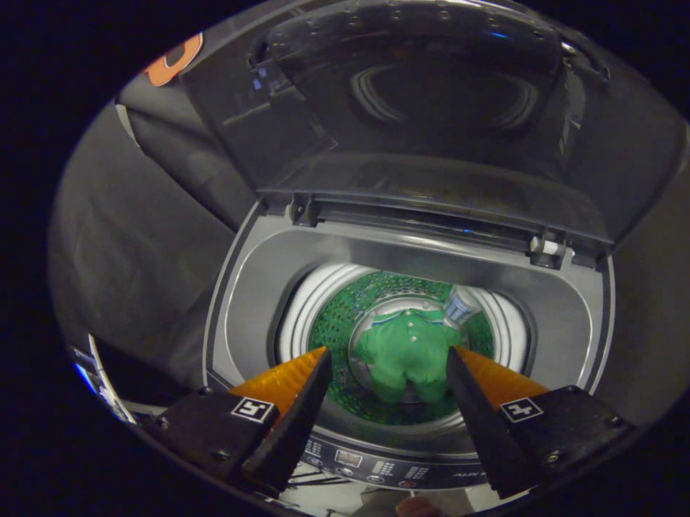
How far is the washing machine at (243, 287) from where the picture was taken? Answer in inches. From where the picture was taken, the washing machine at (243, 287) is about 8.4 in away.
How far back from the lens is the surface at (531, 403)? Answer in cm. The distance between the lens and the surface at (531, 403) is 4.9 cm.
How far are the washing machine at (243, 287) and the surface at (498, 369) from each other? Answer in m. The estimated distance from the surface at (498, 369) to the washing machine at (243, 287) is 0.224 m.
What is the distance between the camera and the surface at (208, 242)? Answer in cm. The range from the camera to the surface at (208, 242) is 88.0 cm.
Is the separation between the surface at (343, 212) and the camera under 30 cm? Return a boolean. true
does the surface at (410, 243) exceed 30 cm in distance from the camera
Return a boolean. false
